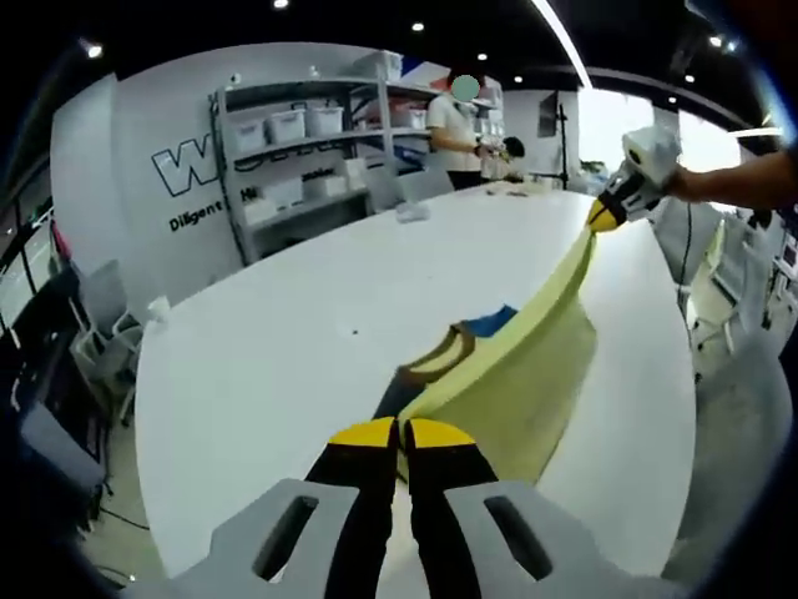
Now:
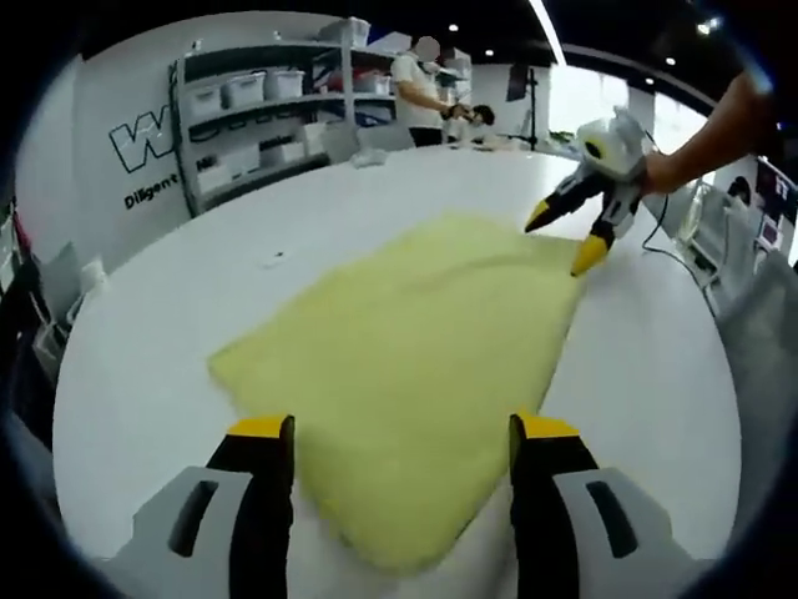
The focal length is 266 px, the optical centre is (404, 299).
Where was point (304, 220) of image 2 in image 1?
[368, 292]
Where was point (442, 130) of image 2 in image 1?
[478, 171]
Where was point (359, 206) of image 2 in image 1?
[413, 280]
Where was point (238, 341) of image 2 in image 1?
[340, 406]
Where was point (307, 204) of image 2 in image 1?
[366, 270]
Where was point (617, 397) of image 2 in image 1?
[582, 451]
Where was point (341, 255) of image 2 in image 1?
[406, 337]
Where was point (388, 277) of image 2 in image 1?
[443, 363]
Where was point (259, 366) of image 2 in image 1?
hidden
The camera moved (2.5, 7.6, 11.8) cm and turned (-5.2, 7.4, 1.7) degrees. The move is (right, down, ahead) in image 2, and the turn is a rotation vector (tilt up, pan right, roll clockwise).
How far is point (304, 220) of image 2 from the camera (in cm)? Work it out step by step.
Match in image 1: (368, 292)
Lens distortion: too large to triangulate
Estimated depth ≈ 42.9 cm
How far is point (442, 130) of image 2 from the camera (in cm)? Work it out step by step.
Match in image 1: (478, 171)
Lens distortion: too large to triangulate
Estimated depth ≈ 148.3 cm
